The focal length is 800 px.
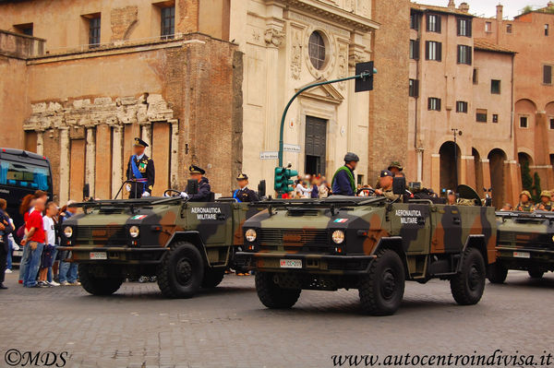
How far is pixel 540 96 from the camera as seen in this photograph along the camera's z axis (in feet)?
233

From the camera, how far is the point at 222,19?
3522 centimetres

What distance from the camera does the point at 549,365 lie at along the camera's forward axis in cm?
814

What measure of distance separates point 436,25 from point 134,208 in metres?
54.6

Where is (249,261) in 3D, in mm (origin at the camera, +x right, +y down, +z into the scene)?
(-396, 1127, 11656)

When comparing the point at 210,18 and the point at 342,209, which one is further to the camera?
the point at 210,18

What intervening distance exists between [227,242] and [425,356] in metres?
6.77

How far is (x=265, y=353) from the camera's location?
832 centimetres

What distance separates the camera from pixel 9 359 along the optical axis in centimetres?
791

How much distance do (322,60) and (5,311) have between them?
29.8m

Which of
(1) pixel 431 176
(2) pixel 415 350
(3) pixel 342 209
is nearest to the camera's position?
(2) pixel 415 350

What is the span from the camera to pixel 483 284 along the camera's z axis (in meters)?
13.5

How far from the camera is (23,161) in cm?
2427

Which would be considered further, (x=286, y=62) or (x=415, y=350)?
(x=286, y=62)

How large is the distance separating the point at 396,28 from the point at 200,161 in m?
19.0

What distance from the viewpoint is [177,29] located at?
120 feet

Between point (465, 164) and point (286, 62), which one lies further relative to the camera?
point (465, 164)

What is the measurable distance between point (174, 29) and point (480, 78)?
3663 centimetres

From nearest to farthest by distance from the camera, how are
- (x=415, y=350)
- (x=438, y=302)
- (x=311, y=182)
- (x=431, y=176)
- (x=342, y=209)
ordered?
(x=415, y=350), (x=342, y=209), (x=438, y=302), (x=311, y=182), (x=431, y=176)

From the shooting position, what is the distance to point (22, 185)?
23828 mm

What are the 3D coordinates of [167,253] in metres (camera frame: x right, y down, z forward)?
(-1.80, 1.14, 13.19)

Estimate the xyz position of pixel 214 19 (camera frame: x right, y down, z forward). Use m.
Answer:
(-2.75, -7.26, 35.44)

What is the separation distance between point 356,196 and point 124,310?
384 centimetres
